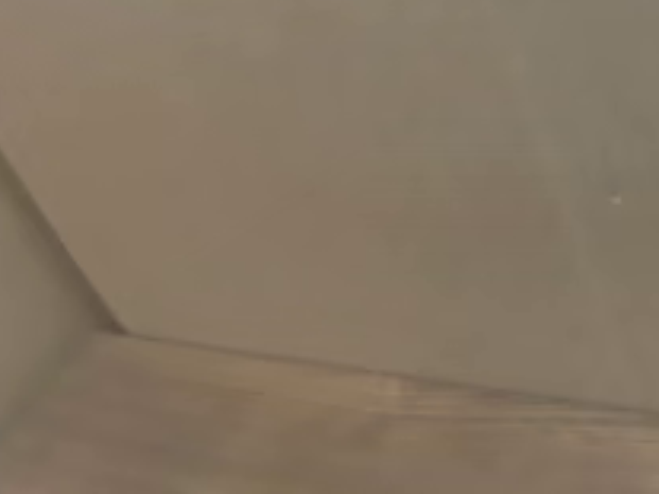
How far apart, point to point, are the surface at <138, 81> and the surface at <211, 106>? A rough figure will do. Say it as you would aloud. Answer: Eight centimetres.
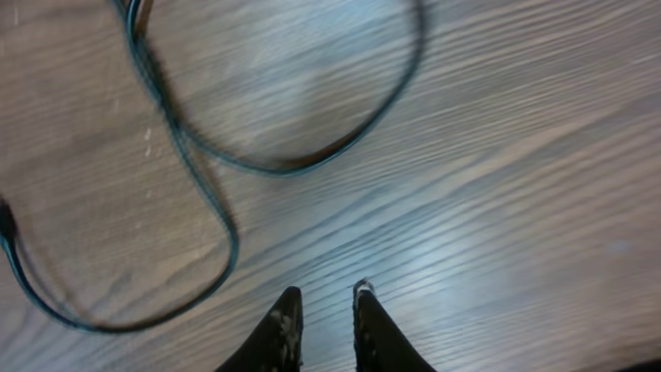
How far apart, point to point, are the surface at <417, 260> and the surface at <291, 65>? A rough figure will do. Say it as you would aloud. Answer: Fifteen centimetres.
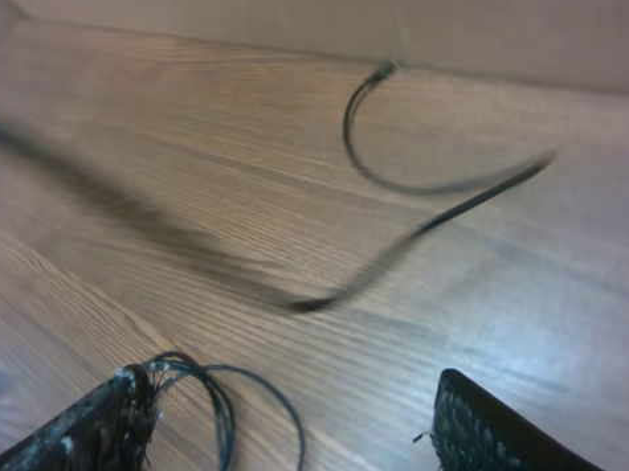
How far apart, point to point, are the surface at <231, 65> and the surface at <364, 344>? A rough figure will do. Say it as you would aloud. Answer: Forty-two centimetres.
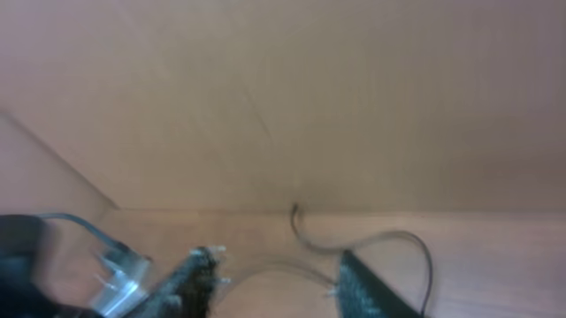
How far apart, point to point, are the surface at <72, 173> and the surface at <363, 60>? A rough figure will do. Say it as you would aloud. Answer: One hundred nine centimetres.
